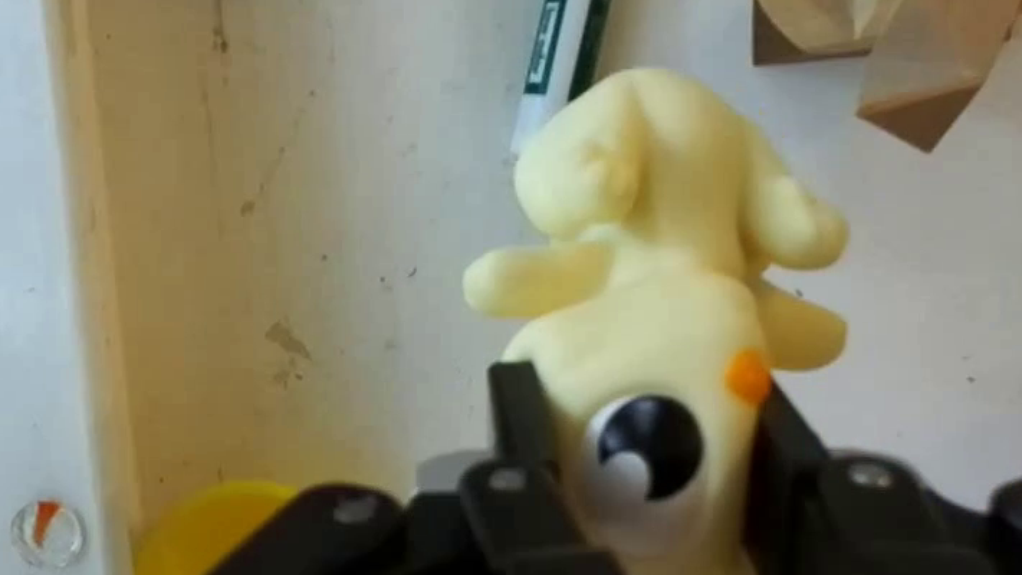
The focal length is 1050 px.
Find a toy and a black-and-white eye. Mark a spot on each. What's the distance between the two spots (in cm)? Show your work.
Toy: pixel (663, 199), depth ≈ 16.3 cm
Black-and-white eye: pixel (644, 443), depth ≈ 14.5 cm
Gap in the image plane ≈ 3.6 cm
Depth gap = 16.3 − 14.5 = 1.8 cm
Straight-line distance = √(gap in the image plane² + depth gap²) = √(3.6² + 1.8²) = 4.0 cm
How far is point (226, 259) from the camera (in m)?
0.32
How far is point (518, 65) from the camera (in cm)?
29.9
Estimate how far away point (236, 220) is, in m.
0.32
